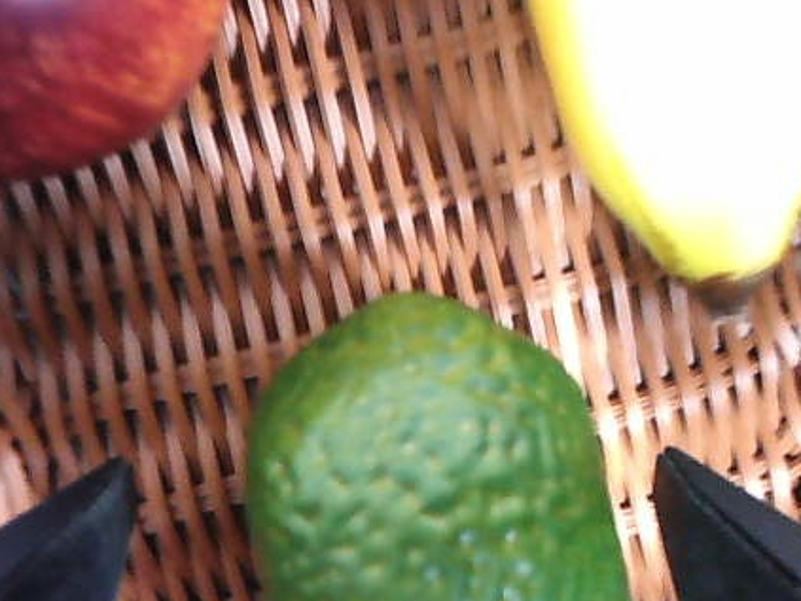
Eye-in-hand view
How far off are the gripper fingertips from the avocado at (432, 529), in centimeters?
1.7
